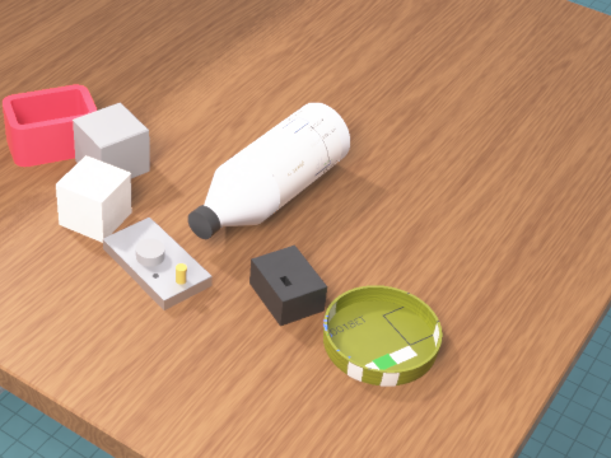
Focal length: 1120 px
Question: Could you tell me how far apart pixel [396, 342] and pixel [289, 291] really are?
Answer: 10.5 cm.

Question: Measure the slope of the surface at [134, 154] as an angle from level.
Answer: 90°.

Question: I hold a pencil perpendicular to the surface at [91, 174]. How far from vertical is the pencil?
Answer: 0°.

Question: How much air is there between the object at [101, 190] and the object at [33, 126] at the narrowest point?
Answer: 6.2 cm.

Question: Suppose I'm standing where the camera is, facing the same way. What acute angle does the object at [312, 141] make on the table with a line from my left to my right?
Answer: 53°.

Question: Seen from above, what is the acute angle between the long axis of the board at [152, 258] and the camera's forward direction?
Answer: 45°.

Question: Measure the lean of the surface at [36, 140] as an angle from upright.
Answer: 0°.

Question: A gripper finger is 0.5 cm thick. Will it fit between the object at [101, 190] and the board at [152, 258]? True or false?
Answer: True.

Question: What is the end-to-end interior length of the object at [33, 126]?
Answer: 7.3 cm.

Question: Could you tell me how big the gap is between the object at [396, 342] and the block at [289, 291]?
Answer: 0.8 cm.

